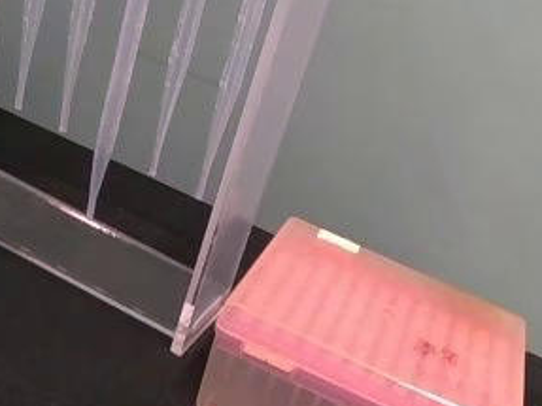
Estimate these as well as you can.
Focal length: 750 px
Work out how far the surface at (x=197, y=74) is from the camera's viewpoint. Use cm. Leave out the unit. 73.3
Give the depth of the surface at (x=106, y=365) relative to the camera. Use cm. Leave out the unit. 29.7
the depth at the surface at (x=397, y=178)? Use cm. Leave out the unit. 70.5
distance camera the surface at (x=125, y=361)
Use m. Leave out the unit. 0.302
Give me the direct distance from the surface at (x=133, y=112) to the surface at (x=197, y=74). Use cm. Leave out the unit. 8.9
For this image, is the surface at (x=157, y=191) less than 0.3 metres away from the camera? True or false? False.
